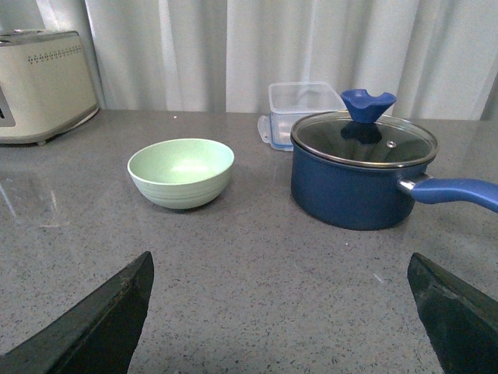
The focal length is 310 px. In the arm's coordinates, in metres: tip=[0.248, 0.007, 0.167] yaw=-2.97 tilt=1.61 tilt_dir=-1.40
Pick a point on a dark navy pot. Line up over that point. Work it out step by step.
Dark navy pot: pixel (359, 168)
Going straight down, the gripper lands: below the image
Offset right in the image ≈ 0.100 m
Offset up in the image ≈ 0.208 m
Image right, in the arm's axes = (cos(yaw), sin(yaw)) = (cos(-2.97), sin(-2.97)) = (-0.985, -0.171)
Image up, in the arm's axes = (-sin(yaw), cos(yaw)) = (0.171, -0.985)
Move = offset right × image right + offset up × image up = 0.100 × (-0.985, -0.171) + 0.208 × (0.171, -0.985) = (-0.063, -0.222) m
Goal = tip + move = (0.248, 0.007) + (-0.063, -0.222) = (0.185, -0.215) m
Distance to move = √((-0.063)² + (-0.222)²) = 0.231 m
Lined up already (within 0.02 m)? 0.231 ≥ 0.02, so no
